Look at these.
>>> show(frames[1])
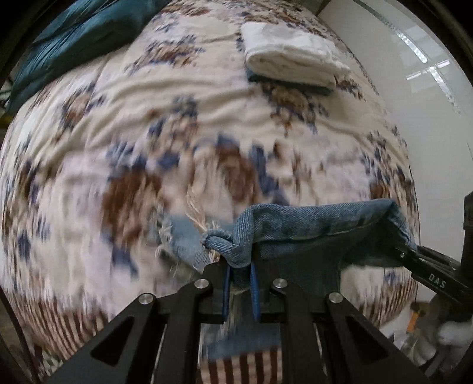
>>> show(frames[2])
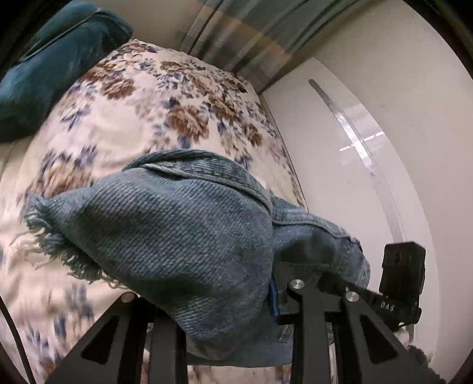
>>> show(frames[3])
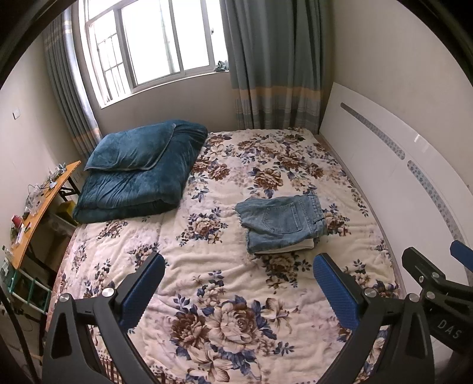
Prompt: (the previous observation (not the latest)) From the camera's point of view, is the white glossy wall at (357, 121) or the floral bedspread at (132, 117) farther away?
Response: the white glossy wall

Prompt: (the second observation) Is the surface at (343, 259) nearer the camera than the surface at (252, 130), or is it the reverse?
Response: the surface at (343, 259)

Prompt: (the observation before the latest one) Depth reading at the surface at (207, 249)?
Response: 8.0 centimetres

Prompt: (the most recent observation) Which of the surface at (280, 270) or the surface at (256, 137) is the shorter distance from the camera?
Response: the surface at (280, 270)

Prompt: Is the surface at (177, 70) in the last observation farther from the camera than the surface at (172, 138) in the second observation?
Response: yes

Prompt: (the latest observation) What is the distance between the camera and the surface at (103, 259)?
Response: 70.0 centimetres

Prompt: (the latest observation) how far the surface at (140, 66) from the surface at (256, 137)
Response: 142.6 centimetres

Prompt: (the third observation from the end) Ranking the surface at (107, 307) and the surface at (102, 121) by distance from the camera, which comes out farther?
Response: the surface at (102, 121)

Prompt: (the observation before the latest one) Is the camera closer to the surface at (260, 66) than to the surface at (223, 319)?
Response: no

